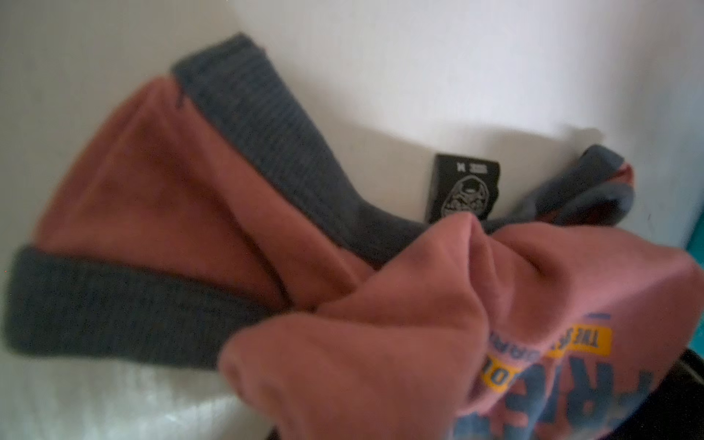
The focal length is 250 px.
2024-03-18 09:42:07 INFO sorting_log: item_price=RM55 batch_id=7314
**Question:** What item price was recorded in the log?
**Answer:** The log recorded an item price of RM55.

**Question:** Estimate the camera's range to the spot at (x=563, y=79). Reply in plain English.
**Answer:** I'd estimate 117 millimetres.

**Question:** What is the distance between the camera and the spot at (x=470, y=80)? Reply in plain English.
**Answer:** Estimated at 93 millimetres.

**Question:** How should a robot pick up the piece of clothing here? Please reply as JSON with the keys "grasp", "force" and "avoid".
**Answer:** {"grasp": "pinch a raised fold of the fabric", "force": "gentle but firm enough that the cloth doesn't slip", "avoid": "pulling on the small sewn-in tag"}

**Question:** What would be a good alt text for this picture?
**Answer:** A crumpled pink garment with grey-blue ribbed trim and printed lettering lies on a pale surface.

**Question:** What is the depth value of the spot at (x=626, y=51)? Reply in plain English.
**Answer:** Roughly 135 millimetres from the viewpoint.

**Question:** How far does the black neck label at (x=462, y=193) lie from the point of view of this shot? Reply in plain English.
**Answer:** I'd say 106 millimetres.

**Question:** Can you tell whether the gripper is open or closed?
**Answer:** No, it can't be told.

